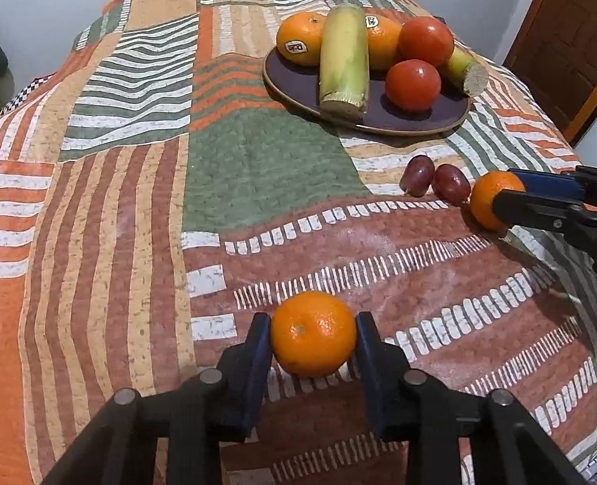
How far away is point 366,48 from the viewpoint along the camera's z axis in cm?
18.5

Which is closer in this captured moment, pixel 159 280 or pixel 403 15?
pixel 159 280

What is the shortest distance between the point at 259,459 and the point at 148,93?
0.301m

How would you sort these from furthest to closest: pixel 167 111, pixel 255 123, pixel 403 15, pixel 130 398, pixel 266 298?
pixel 403 15, pixel 167 111, pixel 255 123, pixel 266 298, pixel 130 398

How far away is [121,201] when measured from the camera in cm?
15.9

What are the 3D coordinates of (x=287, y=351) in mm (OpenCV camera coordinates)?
(-4, 40, 103)

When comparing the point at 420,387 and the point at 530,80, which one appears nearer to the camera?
the point at 420,387

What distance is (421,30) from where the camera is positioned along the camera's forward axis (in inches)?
7.11

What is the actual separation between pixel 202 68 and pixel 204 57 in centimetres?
3.2

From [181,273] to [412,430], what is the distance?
0.122 meters

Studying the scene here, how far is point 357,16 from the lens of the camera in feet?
0.606

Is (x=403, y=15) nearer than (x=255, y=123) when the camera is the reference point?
No

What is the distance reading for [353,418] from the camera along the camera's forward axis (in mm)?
104

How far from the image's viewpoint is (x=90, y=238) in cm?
14.5

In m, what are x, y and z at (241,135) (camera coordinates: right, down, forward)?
(-0.040, -0.073, 0.192)

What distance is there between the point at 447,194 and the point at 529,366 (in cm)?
11.5

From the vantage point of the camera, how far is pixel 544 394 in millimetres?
93

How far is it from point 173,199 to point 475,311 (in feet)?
0.586

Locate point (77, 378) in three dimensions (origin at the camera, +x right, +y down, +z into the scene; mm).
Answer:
(-115, 68, 107)

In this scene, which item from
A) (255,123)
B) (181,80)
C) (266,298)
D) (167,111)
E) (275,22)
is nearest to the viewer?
(266,298)

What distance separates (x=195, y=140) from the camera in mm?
200

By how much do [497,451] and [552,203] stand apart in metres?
0.125

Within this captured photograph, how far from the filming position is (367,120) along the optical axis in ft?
0.658
